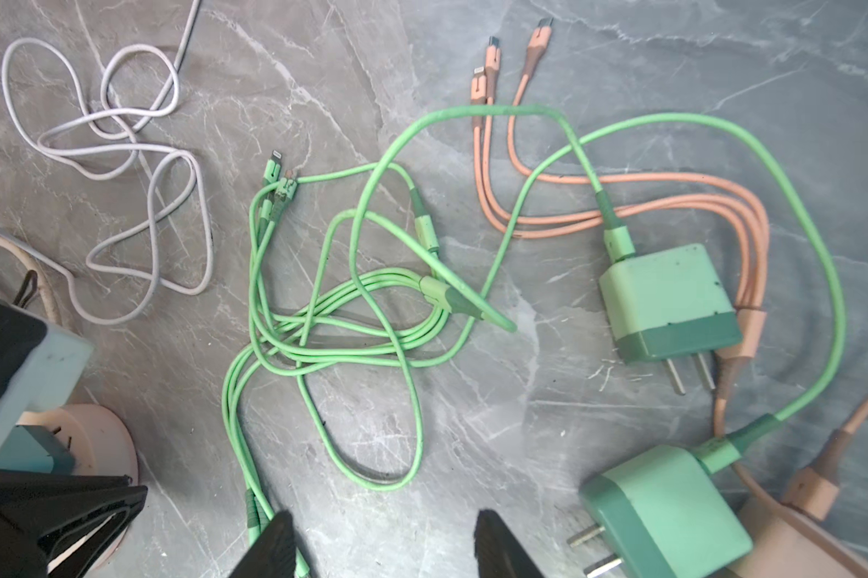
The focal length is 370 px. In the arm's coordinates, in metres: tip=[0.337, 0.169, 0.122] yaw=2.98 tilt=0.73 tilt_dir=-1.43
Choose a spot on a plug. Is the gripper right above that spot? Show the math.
Plug: pixel (670, 528)
Going straight down, the gripper lands at: (433, 463)
Error right in the image ≈ 0.098 m
Error up in the image ≈ -0.017 m
Image right, in the arm's axes = (cos(yaw), sin(yaw)) = (cos(2.98), sin(2.98)) = (-0.987, 0.161)
Image up, in the arm's axes = (-sin(yaw), cos(yaw)) = (-0.161, -0.987)
Move = error right · image right + error up · image up = 0.098 · (-0.987, 0.161) + (-0.017) · (-0.161, -0.987) = (-0.094, 0.033) m
New position = tip + move = (0.337, 0.169) + (-0.094, 0.033) = (0.243, 0.202) m
Distance to move = √((-0.094)² + 0.033²) = 0.100 m
Lined up (within 0.02 m)? 0.100 ≥ 0.02, so no
